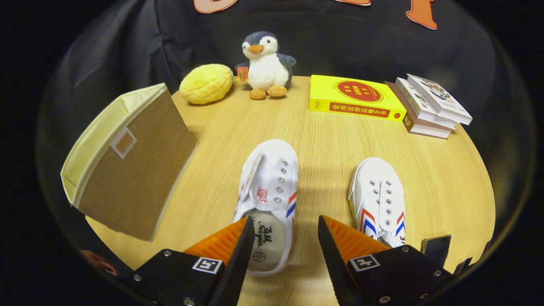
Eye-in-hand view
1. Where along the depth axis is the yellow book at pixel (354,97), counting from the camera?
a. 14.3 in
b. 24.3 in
a
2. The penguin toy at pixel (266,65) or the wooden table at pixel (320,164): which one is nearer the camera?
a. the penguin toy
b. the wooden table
b
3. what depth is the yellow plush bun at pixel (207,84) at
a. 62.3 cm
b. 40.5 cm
b
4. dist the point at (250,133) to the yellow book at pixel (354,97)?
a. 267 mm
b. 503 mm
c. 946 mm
a
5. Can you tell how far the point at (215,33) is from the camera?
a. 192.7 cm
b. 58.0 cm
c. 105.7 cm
b
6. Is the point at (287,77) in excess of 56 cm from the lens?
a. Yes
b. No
b
